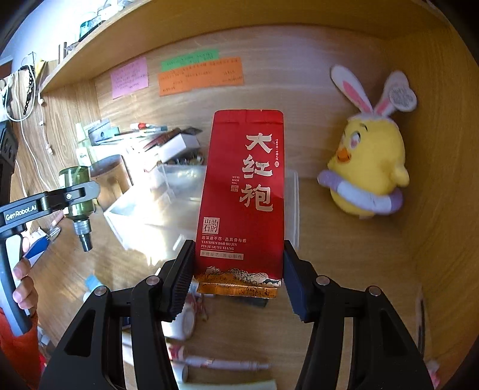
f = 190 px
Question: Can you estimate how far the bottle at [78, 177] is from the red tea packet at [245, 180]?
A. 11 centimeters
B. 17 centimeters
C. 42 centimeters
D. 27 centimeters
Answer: B

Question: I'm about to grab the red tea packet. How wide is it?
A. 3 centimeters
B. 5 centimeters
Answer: B

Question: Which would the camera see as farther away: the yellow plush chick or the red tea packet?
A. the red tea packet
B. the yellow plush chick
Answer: B

